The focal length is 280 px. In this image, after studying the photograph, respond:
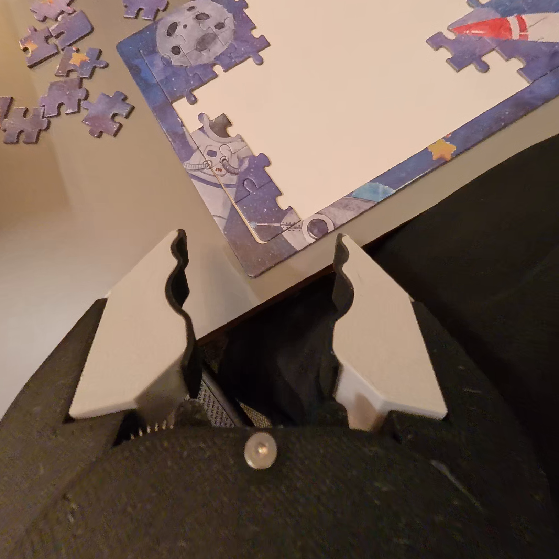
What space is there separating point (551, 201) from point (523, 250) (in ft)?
0.12

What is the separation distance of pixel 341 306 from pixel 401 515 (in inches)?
2.64

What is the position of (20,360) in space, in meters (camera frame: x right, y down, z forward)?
(-0.157, 0.048, 0.163)

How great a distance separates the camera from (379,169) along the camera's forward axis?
16.6 cm

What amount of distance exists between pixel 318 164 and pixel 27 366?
215 millimetres

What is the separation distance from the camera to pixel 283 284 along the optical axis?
0.16 meters

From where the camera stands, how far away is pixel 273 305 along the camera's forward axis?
0.540 feet

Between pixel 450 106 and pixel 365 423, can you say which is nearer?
pixel 365 423

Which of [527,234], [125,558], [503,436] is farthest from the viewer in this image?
[527,234]

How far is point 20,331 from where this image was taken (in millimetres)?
166

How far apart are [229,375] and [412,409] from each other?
115 millimetres

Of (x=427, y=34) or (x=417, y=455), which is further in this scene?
(x=427, y=34)

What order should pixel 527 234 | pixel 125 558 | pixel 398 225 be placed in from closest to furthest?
1. pixel 125 558
2. pixel 527 234
3. pixel 398 225

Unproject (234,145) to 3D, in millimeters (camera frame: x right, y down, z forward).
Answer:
(-30, -89, 176)

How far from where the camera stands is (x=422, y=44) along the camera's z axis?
177 mm

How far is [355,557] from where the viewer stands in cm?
4.2

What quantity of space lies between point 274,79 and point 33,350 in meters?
0.23

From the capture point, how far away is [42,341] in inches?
6.45

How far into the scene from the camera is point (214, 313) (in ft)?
0.52

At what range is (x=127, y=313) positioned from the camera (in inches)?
3.27

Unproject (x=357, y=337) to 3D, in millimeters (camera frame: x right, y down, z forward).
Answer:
(21, 16, 80)

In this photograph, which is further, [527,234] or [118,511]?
[527,234]
